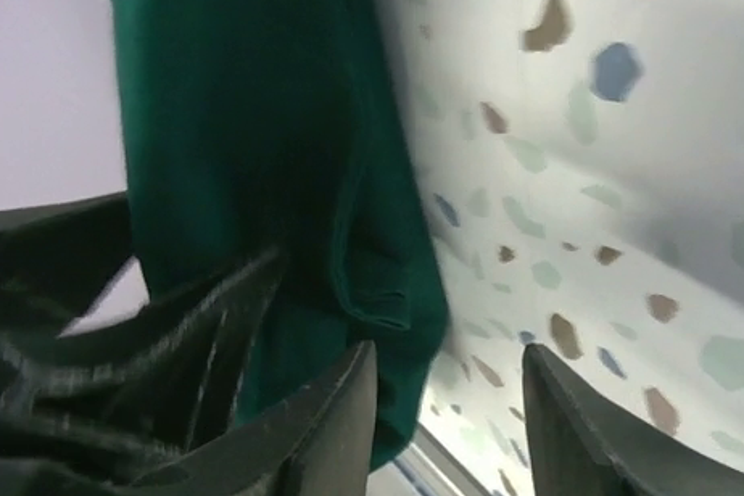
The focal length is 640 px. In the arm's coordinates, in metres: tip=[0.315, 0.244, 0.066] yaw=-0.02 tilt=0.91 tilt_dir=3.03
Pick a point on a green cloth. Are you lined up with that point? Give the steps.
Green cloth: at (264, 139)
Where the gripper would land if lowered straight down: (613, 252)
Offset right in the image: about -0.100 m
Offset up in the image: about 0.006 m
Image right, in the arm's axes = (cos(yaw), sin(yaw)) = (cos(-0.02), sin(-0.02)) = (1.000, -0.020)
Image up, in the arm's axes = (-sin(yaw), cos(yaw)) = (0.020, 1.000)
Move = offset right * image right + offset up * image up = -0.100 * (1.000, -0.020) + 0.006 * (0.020, 1.000) = (-0.100, 0.008) m
Goal = tip + move = (0.315, 0.244) + (-0.100, 0.008) = (0.215, 0.252) m
Distance to move = sqrt((-0.100)^2 + 0.008^2) = 0.100 m
Lined up (within 0.02 m)? 0.100 >= 0.02, so no
